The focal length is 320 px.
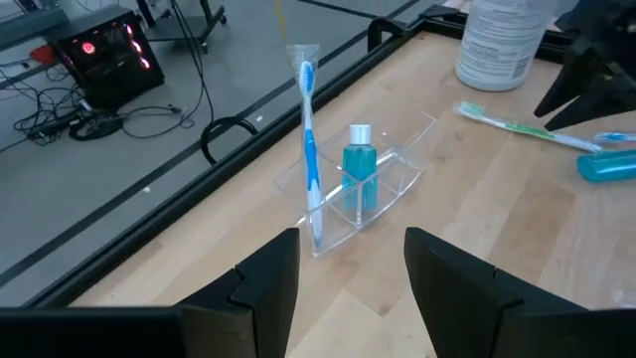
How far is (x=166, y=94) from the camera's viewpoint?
85.32 inches

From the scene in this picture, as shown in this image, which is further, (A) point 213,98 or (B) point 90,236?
(A) point 213,98

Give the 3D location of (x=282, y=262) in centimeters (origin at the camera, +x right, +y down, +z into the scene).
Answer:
(-0.9, 2.0, 7.9)

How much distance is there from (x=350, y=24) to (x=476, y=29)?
2.43 meters

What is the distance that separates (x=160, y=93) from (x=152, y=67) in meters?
0.21

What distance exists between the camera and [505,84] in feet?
1.57

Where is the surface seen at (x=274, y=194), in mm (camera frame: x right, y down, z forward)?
(-56, 15, 395)

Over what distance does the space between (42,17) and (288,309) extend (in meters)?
2.54

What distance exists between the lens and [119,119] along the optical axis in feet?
6.53

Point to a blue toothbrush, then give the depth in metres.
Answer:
[310,148], 0.308 metres

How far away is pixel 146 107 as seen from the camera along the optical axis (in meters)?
2.09

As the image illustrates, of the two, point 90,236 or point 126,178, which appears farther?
point 126,178

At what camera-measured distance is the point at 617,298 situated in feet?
0.92

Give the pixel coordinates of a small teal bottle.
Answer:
[360,175]

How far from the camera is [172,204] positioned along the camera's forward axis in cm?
37.6

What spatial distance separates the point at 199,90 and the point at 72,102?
83.3cm

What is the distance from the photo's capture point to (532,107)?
0.46 m

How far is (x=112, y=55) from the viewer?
2.00 meters
